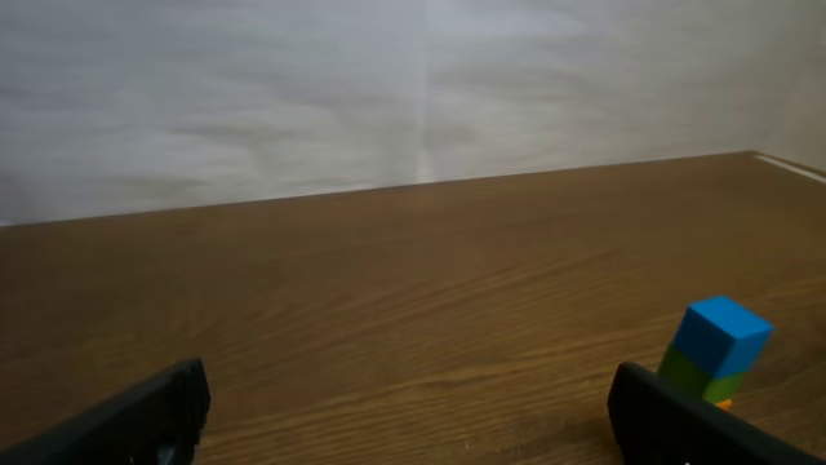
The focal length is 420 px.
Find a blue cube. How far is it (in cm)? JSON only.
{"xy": [723, 333], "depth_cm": 20.1}
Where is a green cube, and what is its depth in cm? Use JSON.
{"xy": [695, 375], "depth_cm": 22.0}
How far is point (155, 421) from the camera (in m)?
0.08
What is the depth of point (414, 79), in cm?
60.9
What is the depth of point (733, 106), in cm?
83.3
